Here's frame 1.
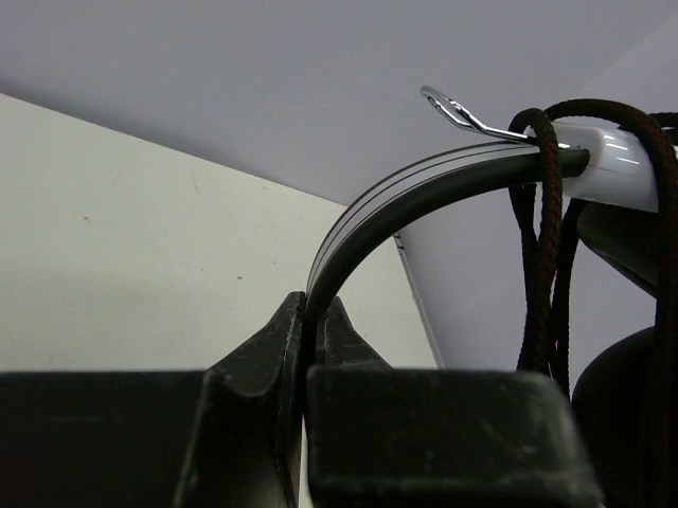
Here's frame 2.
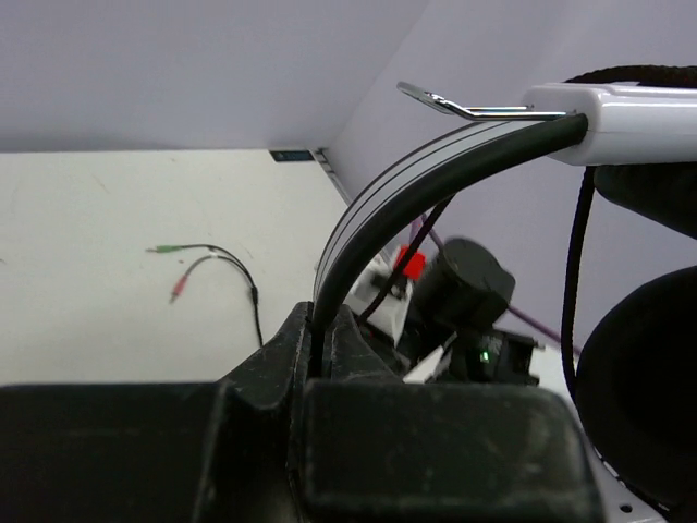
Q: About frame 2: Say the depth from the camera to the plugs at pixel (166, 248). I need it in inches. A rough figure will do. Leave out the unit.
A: 24
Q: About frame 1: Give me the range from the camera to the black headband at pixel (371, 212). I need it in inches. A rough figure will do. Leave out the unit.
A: 4
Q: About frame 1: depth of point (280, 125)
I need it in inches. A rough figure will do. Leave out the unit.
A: 26
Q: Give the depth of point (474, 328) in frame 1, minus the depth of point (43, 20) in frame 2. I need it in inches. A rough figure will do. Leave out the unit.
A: 13
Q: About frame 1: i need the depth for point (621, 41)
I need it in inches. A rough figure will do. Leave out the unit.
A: 26
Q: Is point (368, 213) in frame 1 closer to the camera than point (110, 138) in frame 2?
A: Yes.
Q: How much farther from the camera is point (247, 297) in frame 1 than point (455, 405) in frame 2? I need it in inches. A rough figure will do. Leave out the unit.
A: 22
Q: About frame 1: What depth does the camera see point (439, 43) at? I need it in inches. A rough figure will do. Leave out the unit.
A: 23
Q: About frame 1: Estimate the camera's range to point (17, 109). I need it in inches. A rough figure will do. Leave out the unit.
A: 21
